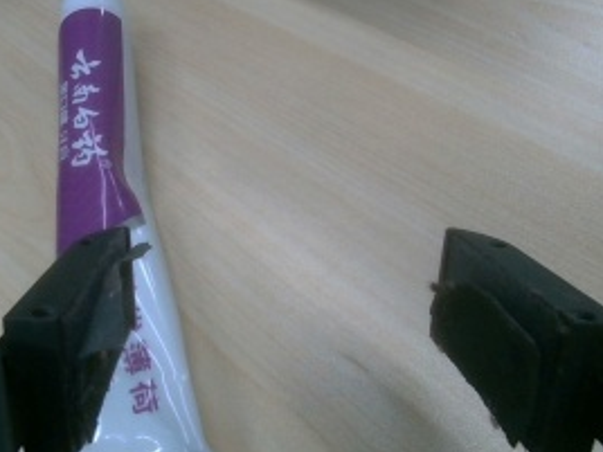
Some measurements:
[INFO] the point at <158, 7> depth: 0.236 m
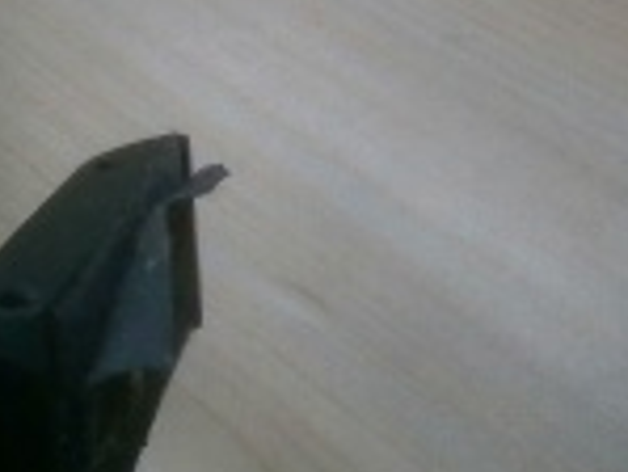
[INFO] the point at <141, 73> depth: 0.158 m
